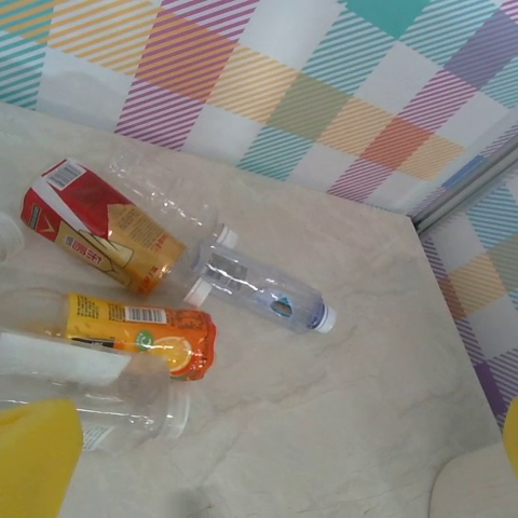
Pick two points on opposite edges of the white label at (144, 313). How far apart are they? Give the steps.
True size ≈ 3.2 cm
Edge pixels: (125, 313), (165, 315)
Size in the image = sqrt((165 - 125)^2 + (315 - 313)^2) = 40 px
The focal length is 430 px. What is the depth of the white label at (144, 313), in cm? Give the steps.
Distance = focal length * true size / size in the image = 430 * 3.2 / 40 = 34.4 cm
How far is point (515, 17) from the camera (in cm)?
51.8
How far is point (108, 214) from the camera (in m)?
0.379
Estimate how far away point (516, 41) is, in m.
0.550
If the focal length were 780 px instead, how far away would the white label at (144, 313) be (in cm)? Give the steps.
Distance = focal length * true size / size in the image = 780 * 3.2 / 40 = 62.4 cm
